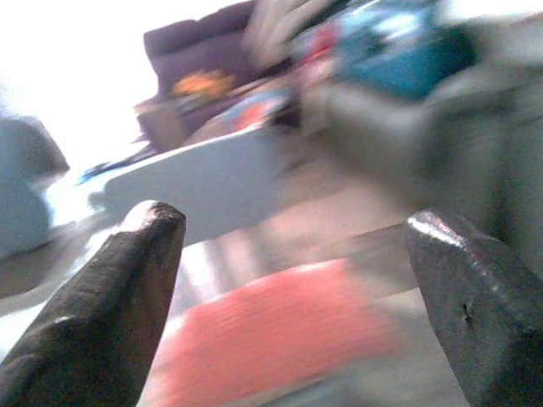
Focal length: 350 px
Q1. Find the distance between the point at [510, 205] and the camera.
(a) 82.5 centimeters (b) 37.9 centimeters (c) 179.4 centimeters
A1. (a)

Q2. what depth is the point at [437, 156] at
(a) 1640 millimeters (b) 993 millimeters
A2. (b)

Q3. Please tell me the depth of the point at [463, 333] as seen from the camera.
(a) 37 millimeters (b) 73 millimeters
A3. (b)

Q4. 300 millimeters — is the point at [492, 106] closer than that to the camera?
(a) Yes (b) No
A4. (b)

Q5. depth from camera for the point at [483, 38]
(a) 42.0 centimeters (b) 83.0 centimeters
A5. (b)

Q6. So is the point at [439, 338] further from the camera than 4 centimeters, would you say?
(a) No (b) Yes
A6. (b)

